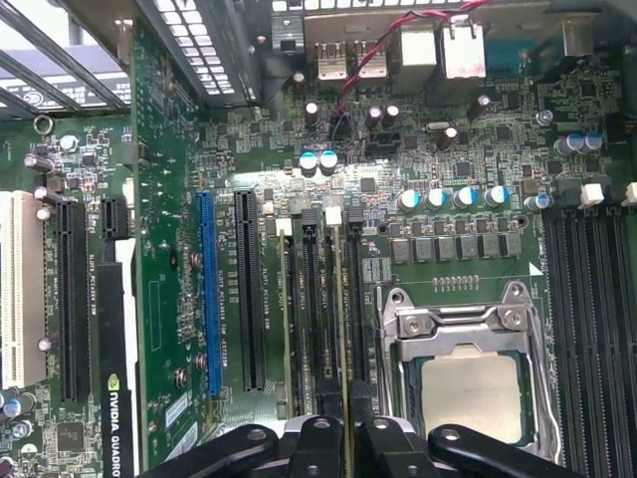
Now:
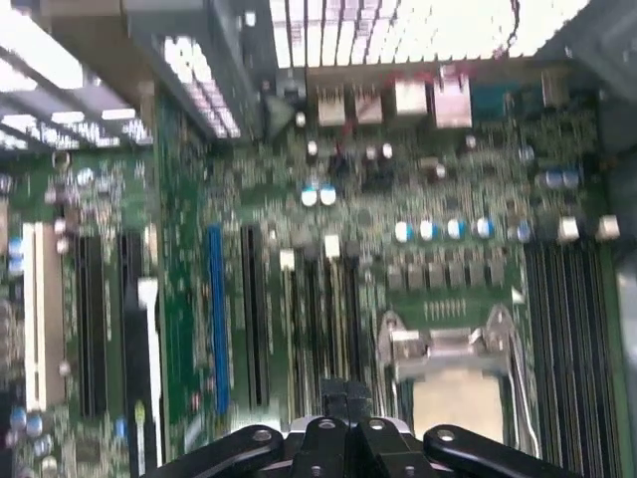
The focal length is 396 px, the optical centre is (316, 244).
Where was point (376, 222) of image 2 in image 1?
[381, 189]
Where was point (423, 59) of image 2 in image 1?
[431, 2]
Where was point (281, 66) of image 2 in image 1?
[276, 8]
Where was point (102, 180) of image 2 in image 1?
[86, 145]
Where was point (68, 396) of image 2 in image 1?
[49, 376]
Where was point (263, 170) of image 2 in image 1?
[259, 135]
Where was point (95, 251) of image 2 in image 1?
[78, 217]
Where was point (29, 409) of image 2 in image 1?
[6, 388]
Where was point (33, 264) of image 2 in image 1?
[11, 232]
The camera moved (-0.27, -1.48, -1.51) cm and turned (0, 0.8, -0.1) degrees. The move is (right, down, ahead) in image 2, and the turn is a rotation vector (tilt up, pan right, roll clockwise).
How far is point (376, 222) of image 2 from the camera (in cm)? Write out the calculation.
Match in image 1: (381, 189)
Lens distortion: small
Without the rotation = (381, 189) rotated by (0, -0.8, 0.1) degrees = (375, 189)
Parallax in y = 189 - 222 = -33 px
Pixels from centre = 189 - 244 = -55 px
Depth = (focal length × move down - pixels from centre × move ahead) / parallax = (396 × (-1.48) - (-55) × (-1.51)) / (-33) = (-586.08 - 83.05) / (-33) = -669.13 / (-33) = 20.3 cm
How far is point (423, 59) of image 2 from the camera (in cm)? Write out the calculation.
Match in image 1: (431, 2)
Lens distortion: small
Without the rotation = (431, 2) rotated by (0, -0.8, 0.1) degrees = (425, 3)
Parallax in y = 3 - 59 = -56 px
Pixels from centre = 3 - 244 = -241 px
Depth = (focal length × move down - pixels from centre × move ahead) / parallax = (396 × (-1.48) - (-241) × (-1.51)) / (-56) = (-586.08 - 363.91) / (-56) = -949.99 / (-56) = 17.0 cm
